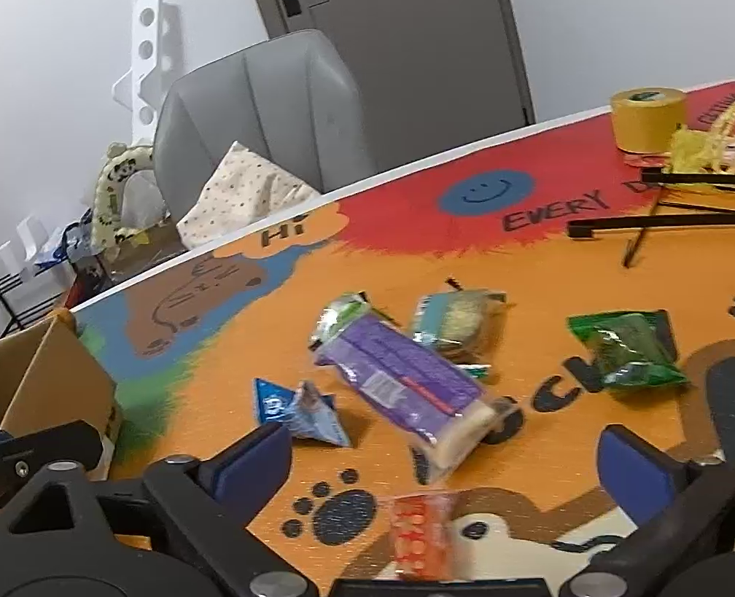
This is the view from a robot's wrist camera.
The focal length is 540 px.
the point at (641, 146) depth (from camera):
475 mm
measured depth of the point at (503, 426):
285 mm
farther object (the point at (686, 294) | the point at (511, 123)):
The point at (511, 123)
line length the point at (641, 146) to the point at (151, 78):
1727 mm
estimated depth of the point at (151, 78):
1708 mm
the point at (598, 141) vs the point at (477, 293) nearer camera:
The point at (477, 293)
the point at (598, 141) ↔ the point at (511, 123) distance:
1632 mm
